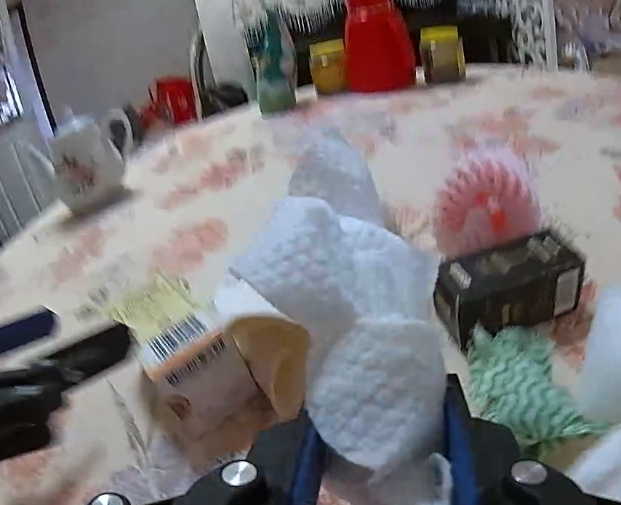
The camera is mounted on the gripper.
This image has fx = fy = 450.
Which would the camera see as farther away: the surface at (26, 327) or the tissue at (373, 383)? The surface at (26, 327).
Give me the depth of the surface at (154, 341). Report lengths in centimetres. 23.9 cm.
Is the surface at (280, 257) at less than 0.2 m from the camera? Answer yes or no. Yes.
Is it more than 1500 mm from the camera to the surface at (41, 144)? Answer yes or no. Yes.
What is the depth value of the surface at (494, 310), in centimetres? 22.8 cm.
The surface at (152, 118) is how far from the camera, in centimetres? 328.6 cm.
